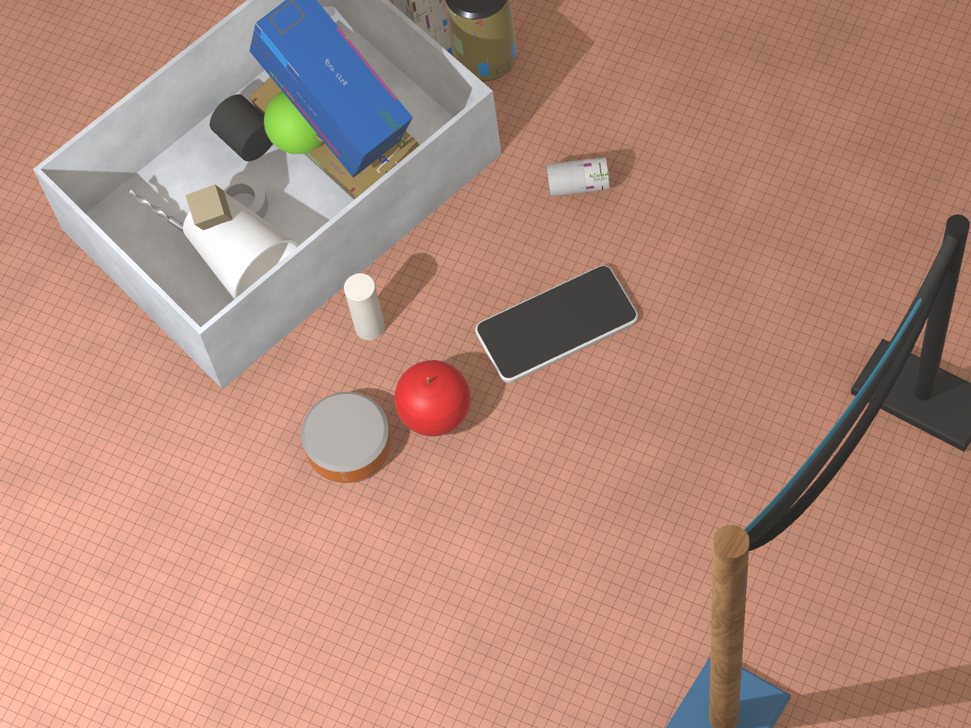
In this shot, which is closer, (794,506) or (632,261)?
(794,506)

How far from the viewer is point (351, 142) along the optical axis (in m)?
2.24

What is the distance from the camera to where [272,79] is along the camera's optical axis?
2.43 m

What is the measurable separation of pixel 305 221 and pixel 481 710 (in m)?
0.56

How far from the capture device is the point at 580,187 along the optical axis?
2.37m

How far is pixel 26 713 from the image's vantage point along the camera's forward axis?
2191 mm

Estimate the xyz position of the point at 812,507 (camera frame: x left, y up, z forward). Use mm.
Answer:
(-310, -136, 2221)

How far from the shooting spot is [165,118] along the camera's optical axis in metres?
2.41

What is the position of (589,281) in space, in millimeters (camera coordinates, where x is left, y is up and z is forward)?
(-104, 83, 2338)

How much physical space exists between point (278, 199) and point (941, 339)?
2.308 ft

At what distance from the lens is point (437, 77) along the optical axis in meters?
2.40

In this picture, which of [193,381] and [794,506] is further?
[193,381]

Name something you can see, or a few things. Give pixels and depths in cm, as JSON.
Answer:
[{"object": "can", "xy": [346, 437], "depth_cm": 225.3}, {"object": "phone", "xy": [556, 323], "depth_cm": 232.0}]

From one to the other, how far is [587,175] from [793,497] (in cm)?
59.9

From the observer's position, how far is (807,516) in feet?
7.28

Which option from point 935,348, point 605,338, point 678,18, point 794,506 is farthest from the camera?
point 678,18

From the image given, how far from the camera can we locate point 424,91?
2459 mm

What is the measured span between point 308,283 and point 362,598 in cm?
31.9
